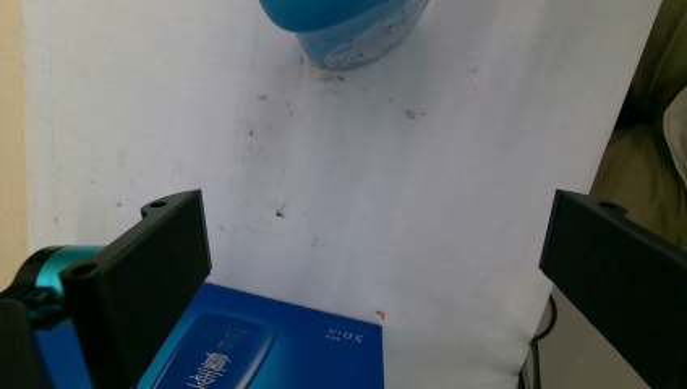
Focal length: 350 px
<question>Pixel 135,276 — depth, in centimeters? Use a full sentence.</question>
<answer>The camera sees pixel 135,276 at a depth of 6.8 centimeters.</answer>
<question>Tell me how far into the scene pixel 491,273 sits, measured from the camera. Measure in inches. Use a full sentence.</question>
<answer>Pixel 491,273 has a depth from the camera of 12.5 inches.</answer>
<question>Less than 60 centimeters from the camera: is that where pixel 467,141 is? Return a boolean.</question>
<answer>True</answer>
